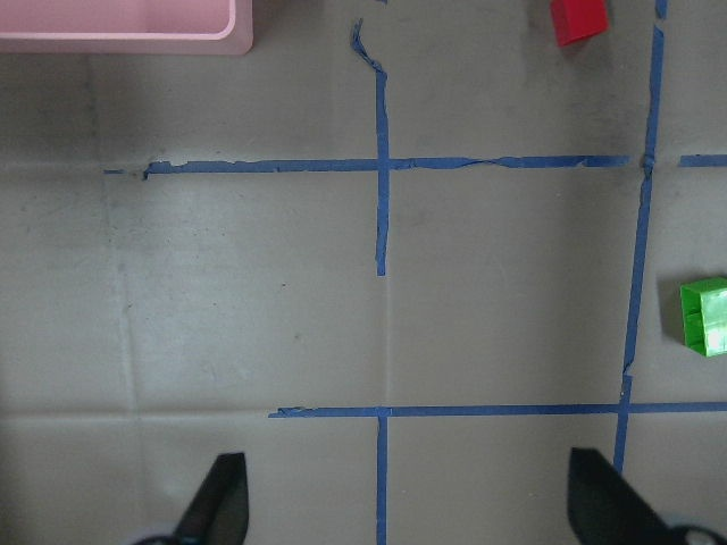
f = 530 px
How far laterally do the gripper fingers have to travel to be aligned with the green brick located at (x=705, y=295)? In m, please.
right 0.289 m

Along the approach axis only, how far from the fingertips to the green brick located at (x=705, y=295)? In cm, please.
30.7 cm

